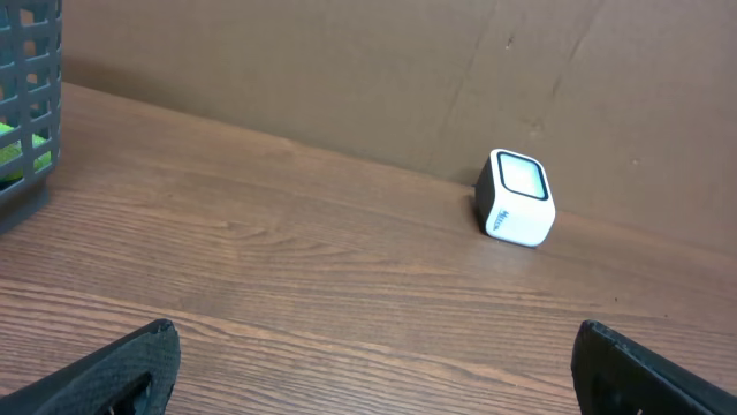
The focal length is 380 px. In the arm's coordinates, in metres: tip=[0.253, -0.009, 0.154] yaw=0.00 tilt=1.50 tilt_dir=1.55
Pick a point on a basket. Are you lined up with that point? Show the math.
Basket: at (31, 157)
Where the gripper would land, going straight down: below the picture
Offset right in the picture ~ -0.243 m
Offset up in the picture ~ 0.205 m
Picture right, in the arm's axes = (cos(yaw), sin(yaw)) = (cos(0.00), sin(0.00)) = (1.000, 0.000)
Picture up, in the arm's axes = (-sin(yaw), cos(yaw)) = (0.000, 1.000)
Move = offset right * picture right + offset up * picture up = -0.243 * (1.000, 0.000) + 0.205 * (0.000, 1.000) = (-0.243, 0.205) m
Target = tip + move = (0.253, -0.009) + (-0.243, 0.205) = (0.010, 0.196) m
Length of the move = sqrt((-0.243)**2 + 0.205**2) = 0.318 m
Lined up (within 0.02 m)? 0.318 >= 0.02, so no
